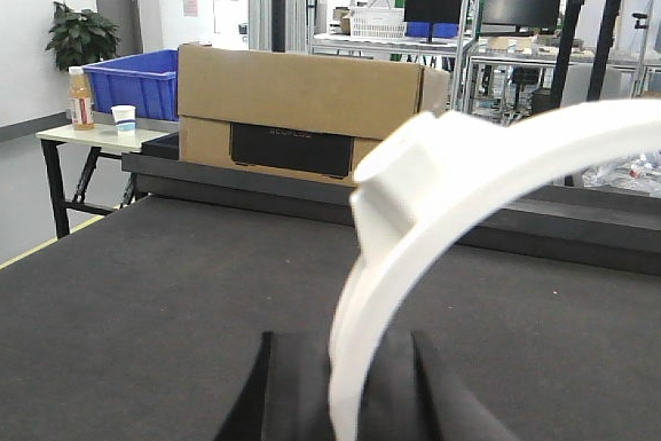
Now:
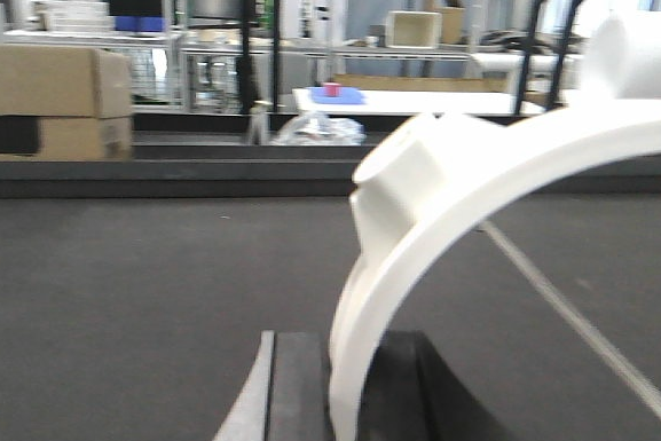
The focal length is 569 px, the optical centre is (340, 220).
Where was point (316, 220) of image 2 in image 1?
hidden
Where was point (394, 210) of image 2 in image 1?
moved
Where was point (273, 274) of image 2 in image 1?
hidden
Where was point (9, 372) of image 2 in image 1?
[90, 405]
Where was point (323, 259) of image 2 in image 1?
[427, 287]
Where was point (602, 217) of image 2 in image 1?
out of view
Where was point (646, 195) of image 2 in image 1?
out of view
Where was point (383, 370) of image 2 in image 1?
on the gripper
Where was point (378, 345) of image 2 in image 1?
on the gripper
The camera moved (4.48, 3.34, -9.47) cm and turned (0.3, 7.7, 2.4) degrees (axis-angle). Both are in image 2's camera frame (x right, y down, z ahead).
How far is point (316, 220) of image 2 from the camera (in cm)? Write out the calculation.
Same point in image 1: hidden, so can't triangulate
Depth ≈ 107.4 cm
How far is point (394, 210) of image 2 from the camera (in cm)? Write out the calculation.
Same point in image 1: it moved, so can't triangulate
Depth ≈ 10.3 cm
